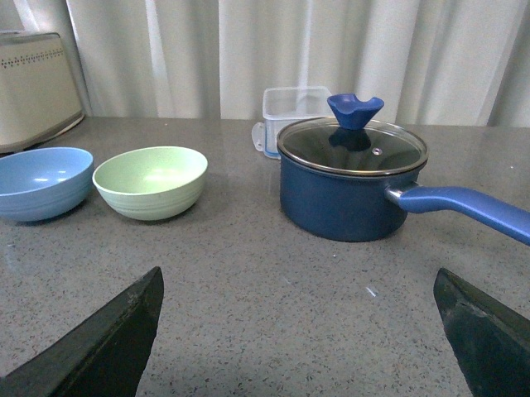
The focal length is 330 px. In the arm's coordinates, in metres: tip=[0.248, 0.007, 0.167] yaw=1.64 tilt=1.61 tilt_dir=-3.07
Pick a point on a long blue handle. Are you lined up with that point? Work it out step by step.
Long blue handle: at (503, 217)
Where the gripper would land, going straight down: below the picture
Error right in the picture ≈ 0.163 m
Error up in the picture ≈ 0.129 m
Picture right, in the arm's axes = (cos(yaw), sin(yaw)) = (cos(1.64), sin(1.64)) = (-0.069, 0.998)
Picture up, in the arm's axes = (-sin(yaw), cos(yaw)) = (-0.998, -0.069)
Move = error right · picture right + error up · picture up = 0.163 · (-0.069, 0.998) + 0.129 · (-0.998, -0.069) = (-0.140, 0.154) m
Goal = tip + move = (0.248, 0.007) + (-0.140, 0.154) = (0.108, 0.161) m
Length of the move = √((-0.140)² + 0.154²) = 0.208 m
Lined up (within 0.02 m)? 0.208 ≥ 0.02, so no
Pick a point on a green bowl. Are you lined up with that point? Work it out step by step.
Green bowl: at (147, 184)
Where the gripper would land, going straight down: below the picture
Error right in the picture ≈ -0.173 m
Error up in the picture ≈ 0.328 m
Picture right, in the arm's axes = (cos(yaw), sin(yaw)) = (cos(1.64), sin(1.64)) = (-0.069, 0.998)
Picture up, in the arm's axes = (-sin(yaw), cos(yaw)) = (-0.998, -0.069)
Move = error right · picture right + error up · picture up = -0.173 · (-0.069, 0.998) + 0.328 · (-0.998, -0.069) = (-0.315, -0.195) m
Goal = tip + move = (0.248, 0.007) + (-0.315, -0.195) = (-0.067, -0.188) m
Length of the move = √((-0.315)² + (-0.195)²) = 0.370 m
Lined up (within 0.02 m)? 0.370 ≥ 0.02, so no
